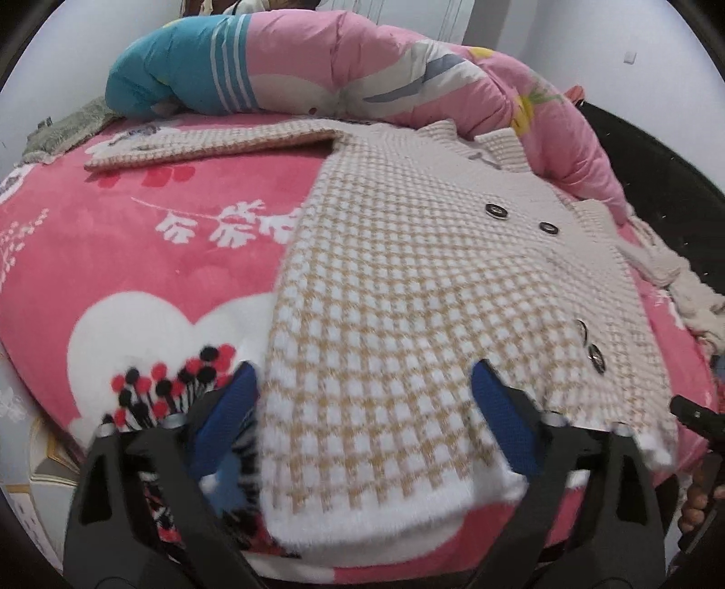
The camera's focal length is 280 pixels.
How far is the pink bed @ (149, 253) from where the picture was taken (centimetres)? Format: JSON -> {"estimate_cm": 16.3}
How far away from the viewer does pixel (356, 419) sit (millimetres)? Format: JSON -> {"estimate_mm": 111}
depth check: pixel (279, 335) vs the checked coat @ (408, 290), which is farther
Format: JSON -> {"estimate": "checked coat @ (408, 290)"}
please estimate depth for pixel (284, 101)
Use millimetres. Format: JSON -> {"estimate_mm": 466}
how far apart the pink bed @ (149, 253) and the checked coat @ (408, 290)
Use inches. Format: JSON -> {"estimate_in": 7.5}
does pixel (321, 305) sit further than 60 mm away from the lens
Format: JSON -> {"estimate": true}
